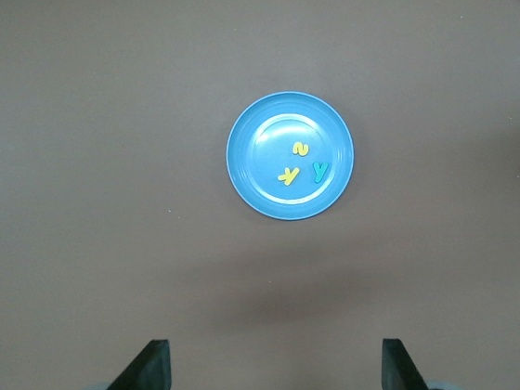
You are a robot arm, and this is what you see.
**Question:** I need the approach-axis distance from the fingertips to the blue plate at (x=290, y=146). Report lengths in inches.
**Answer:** 16.6

